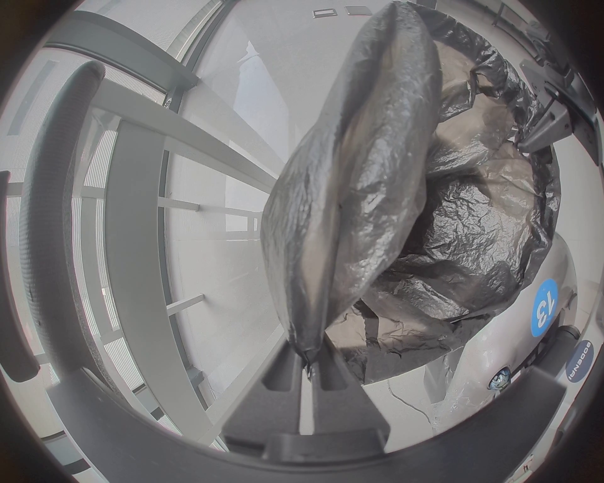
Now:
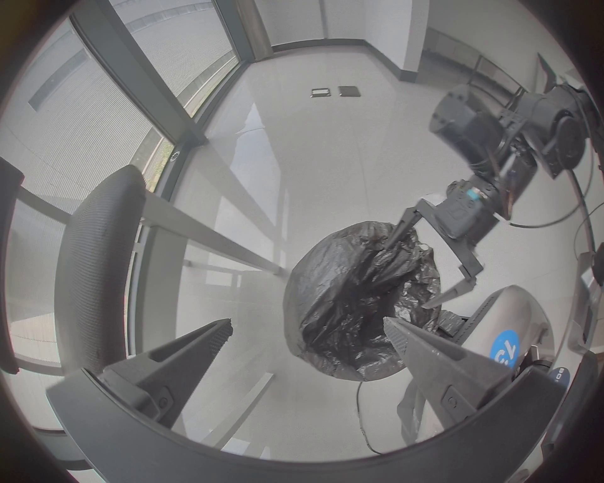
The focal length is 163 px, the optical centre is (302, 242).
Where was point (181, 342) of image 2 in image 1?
on the gripper
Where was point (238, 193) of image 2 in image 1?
[241, 124]
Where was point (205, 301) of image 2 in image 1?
[219, 244]
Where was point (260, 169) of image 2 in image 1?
[262, 95]
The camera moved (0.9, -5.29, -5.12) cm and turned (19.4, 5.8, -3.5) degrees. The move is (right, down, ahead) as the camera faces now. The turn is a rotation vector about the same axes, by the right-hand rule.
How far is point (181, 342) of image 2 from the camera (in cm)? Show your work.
In image 1: it moves with the camera, so can't triangulate
Depth ≈ 5.8 cm
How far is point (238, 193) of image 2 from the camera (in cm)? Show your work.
In image 1: (241, 124)
Lens distortion: too large to triangulate
Depth ≈ 60.5 cm
